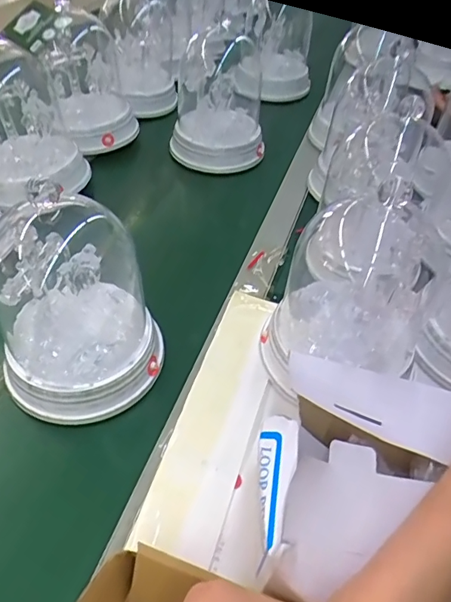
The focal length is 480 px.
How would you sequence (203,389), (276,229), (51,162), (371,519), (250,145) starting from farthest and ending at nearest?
(276,229) → (250,145) → (51,162) → (203,389) → (371,519)

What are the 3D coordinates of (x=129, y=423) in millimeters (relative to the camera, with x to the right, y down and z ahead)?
(-109, 140, 543)

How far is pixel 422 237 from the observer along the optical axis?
52.6 centimetres

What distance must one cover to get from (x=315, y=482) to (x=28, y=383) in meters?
0.259

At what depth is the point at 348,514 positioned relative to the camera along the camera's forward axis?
1.051 ft

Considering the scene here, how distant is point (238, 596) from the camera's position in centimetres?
23.1

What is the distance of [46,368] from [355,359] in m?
0.281

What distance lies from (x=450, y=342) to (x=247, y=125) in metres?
0.471

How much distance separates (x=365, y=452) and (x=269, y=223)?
543 millimetres

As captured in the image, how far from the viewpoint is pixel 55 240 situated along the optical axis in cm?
42.9

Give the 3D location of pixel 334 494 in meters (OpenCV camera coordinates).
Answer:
(0.074, 0.131, 0.323)

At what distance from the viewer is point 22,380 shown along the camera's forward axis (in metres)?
0.421

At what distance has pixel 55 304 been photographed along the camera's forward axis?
466mm

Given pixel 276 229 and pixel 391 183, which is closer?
pixel 391 183

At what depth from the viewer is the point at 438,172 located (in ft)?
1.918

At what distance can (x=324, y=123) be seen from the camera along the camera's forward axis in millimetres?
728

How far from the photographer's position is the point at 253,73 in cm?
72.2

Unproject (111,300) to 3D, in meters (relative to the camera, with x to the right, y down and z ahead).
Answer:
(-0.115, 0.000, 0.479)

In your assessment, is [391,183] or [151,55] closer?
[391,183]

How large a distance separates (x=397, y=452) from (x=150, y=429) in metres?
0.292

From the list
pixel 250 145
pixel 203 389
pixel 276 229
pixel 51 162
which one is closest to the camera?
pixel 203 389

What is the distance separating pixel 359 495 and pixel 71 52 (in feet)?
2.315

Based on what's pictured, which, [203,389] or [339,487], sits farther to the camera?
[203,389]
